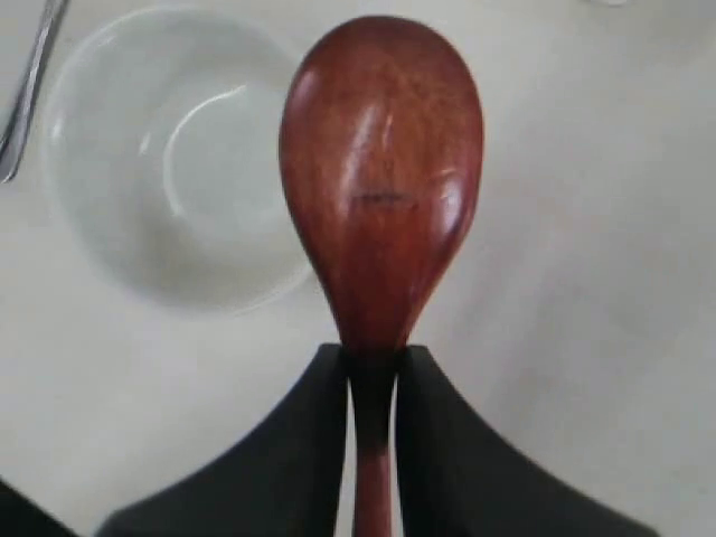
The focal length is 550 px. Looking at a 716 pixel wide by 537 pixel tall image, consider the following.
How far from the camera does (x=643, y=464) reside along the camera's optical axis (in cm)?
24.7

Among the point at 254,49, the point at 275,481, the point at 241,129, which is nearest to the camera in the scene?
the point at 275,481

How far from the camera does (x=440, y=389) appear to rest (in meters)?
0.095

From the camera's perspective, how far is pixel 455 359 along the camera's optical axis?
25.9cm

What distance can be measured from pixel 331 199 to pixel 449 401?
0.043m

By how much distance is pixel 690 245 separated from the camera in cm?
23.7

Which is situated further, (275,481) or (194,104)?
(194,104)

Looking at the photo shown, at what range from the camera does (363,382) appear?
0.115m

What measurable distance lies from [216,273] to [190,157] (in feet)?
0.203

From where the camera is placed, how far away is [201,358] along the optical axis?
283mm

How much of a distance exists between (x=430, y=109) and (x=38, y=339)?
0.920ft

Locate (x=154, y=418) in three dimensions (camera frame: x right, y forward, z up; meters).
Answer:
(-0.106, 0.291, -0.090)

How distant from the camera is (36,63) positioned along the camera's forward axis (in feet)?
0.938

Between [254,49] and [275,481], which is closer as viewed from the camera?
[275,481]

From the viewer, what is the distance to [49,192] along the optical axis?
23.3 cm

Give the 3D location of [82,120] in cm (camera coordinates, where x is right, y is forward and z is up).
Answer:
(-11.9, 24.1, 5.5)

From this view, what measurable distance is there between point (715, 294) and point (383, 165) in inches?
7.91

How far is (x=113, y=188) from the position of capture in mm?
256

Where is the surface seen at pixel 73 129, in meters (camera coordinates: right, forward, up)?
(-0.122, 0.239, 0.051)

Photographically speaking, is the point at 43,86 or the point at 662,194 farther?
the point at 43,86

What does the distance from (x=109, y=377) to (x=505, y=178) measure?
0.226 m

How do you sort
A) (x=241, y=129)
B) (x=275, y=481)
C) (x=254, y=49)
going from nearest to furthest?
(x=275, y=481) < (x=254, y=49) < (x=241, y=129)

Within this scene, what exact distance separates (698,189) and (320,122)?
19.8 cm
